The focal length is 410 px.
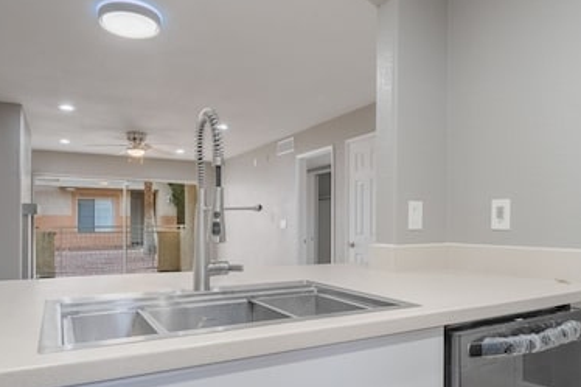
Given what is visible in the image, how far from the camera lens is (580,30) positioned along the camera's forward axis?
149cm

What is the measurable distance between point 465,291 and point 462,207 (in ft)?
2.29

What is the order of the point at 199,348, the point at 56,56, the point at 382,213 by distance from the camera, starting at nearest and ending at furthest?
the point at 199,348
the point at 382,213
the point at 56,56

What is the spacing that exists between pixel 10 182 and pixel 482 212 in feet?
15.0

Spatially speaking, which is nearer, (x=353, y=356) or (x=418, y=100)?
(x=353, y=356)

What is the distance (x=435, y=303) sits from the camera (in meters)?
1.02

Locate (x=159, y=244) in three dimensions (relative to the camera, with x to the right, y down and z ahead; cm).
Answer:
(-249, 99, 760)

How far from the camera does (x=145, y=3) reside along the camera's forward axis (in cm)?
242

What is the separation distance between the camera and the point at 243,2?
241 centimetres

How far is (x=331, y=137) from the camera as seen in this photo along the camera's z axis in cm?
507

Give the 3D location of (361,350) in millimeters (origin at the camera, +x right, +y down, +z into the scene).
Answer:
(150, 336, 847)

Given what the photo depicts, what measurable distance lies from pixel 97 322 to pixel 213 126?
672mm

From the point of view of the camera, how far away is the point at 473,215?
179 centimetres

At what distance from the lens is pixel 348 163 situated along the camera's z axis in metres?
4.73

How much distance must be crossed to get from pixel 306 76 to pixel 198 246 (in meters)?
2.66

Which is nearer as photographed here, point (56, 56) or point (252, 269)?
point (252, 269)

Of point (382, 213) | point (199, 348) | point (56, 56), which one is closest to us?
point (199, 348)

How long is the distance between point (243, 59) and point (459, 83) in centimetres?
184

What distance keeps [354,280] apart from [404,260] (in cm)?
38

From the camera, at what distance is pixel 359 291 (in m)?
1.23

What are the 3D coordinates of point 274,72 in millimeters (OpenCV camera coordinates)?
(-142, -1007, 3532)

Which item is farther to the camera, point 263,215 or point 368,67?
point 263,215

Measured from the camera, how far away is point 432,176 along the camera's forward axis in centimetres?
186
